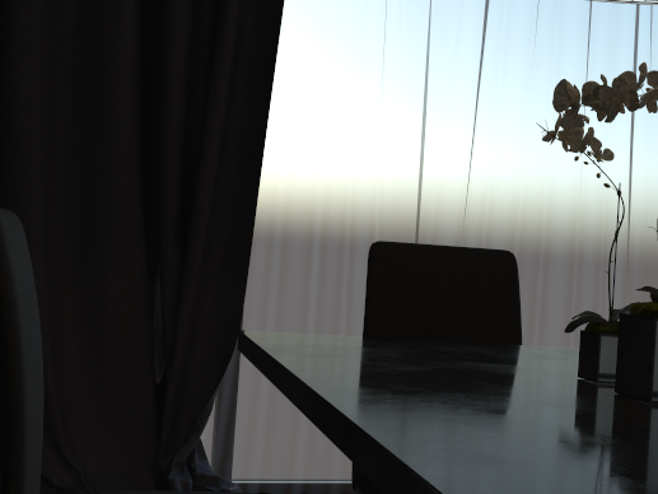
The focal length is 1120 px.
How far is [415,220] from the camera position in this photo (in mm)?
4334

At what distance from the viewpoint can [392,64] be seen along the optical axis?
430cm

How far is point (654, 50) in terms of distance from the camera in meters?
4.64

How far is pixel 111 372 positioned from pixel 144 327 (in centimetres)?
19

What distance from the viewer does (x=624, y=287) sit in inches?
179

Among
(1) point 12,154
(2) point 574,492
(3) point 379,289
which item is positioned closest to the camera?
(2) point 574,492

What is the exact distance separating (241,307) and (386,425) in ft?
9.37

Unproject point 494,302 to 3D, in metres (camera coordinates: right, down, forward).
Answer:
(0.40, 0.13, 2.67)

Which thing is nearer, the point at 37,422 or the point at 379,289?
the point at 37,422

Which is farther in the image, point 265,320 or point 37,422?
point 265,320

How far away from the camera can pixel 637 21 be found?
4.54m

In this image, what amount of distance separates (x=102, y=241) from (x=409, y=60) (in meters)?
1.39

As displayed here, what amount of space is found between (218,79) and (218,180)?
1.18 feet

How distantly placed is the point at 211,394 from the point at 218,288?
0.37 metres

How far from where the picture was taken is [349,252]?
4292 mm

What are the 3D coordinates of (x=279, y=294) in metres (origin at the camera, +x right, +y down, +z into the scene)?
(-0.19, 0.18, 4.23)

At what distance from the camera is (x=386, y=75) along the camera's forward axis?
4323 millimetres

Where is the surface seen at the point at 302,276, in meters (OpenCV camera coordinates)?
(-0.10, 0.11, 4.19)

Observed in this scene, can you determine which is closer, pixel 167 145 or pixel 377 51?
pixel 167 145

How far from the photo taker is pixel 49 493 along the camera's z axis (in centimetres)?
369

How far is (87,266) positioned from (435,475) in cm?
310

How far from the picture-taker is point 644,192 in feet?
15.1

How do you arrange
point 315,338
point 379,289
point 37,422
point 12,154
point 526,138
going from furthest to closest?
point 526,138, point 12,154, point 379,289, point 315,338, point 37,422
